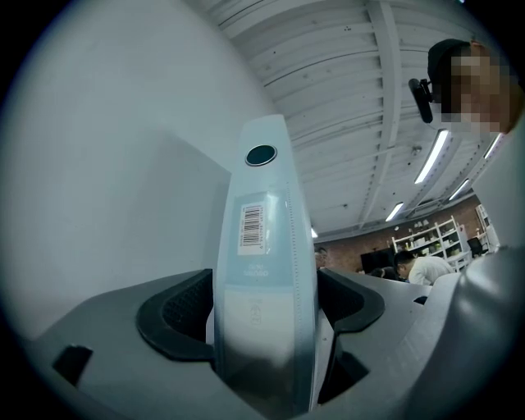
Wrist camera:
What's the grasp width for the barcode label? I need it in cm.
1.5 centimetres
How far off is the barcode label from whoever took this picture?
Options: 7.6 centimetres | 11.5 centimetres | 17.2 centimetres | 5.1 centimetres
7.6 centimetres
Work out how long the barcode label is.
Options: 3.3 centimetres | 7.1 centimetres
3.3 centimetres
